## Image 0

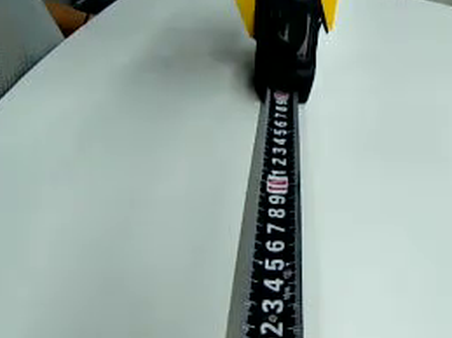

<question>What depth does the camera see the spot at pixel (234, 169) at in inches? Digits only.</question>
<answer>8.7</answer>
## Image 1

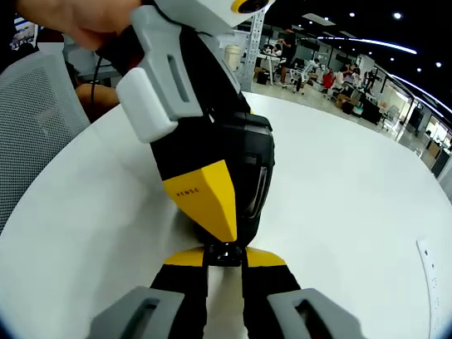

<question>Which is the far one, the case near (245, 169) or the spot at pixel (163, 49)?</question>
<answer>case near (245, 169)</answer>
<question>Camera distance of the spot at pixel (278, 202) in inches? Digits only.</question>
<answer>6.9</answer>
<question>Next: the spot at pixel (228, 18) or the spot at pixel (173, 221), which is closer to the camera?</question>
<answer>spot at pixel (228, 18)</answer>
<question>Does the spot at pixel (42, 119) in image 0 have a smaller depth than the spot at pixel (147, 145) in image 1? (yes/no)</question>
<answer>no</answer>
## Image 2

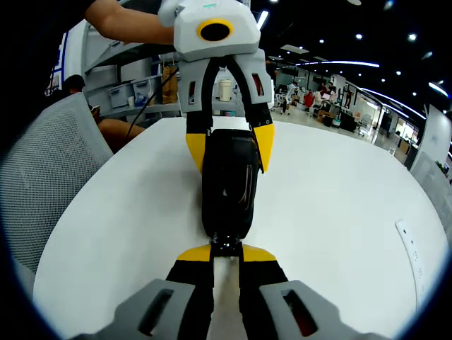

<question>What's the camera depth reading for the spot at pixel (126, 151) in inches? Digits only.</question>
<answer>10.9</answer>
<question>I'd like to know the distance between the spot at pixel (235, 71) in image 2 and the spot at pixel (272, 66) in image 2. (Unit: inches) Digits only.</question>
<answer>195.2</answer>
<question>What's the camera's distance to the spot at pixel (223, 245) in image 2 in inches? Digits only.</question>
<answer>4.4</answer>
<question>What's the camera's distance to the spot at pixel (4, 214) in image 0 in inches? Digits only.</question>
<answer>7.9</answer>
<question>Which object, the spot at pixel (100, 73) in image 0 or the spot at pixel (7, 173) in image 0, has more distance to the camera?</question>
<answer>spot at pixel (100, 73) in image 0</answer>
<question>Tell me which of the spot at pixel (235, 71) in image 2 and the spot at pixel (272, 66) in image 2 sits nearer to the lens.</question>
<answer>spot at pixel (235, 71) in image 2</answer>
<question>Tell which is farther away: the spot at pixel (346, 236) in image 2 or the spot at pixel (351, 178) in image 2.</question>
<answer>spot at pixel (351, 178) in image 2</answer>
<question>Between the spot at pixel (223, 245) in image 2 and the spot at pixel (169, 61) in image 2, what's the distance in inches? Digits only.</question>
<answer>102.9</answer>
